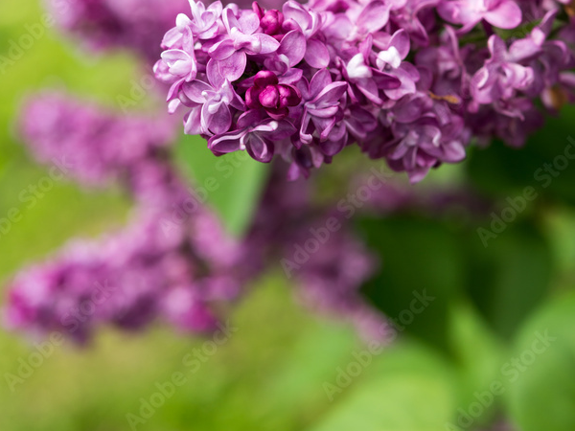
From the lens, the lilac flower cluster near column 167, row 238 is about 585 millimeters away.
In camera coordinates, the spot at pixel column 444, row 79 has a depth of 358 millimeters.
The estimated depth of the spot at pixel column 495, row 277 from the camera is 569 millimeters.
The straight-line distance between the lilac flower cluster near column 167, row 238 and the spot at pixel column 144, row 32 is 98 millimeters.
